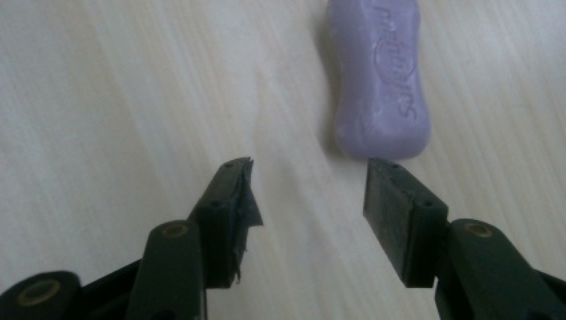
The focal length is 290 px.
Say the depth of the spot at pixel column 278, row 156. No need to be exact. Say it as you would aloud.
Sixteen centimetres.
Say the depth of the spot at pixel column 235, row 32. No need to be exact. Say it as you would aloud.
Sixteen centimetres.
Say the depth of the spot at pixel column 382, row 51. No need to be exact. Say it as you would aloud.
Fourteen centimetres.
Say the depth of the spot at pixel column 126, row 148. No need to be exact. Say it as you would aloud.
Fifteen centimetres.
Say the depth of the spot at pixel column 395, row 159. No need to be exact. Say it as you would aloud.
Fifteen centimetres.
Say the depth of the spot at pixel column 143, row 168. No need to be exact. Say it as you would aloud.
Fifteen centimetres.
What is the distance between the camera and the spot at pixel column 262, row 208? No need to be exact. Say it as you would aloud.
Sixteen centimetres.
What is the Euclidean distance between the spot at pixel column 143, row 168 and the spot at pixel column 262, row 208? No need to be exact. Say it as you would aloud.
Six centimetres.
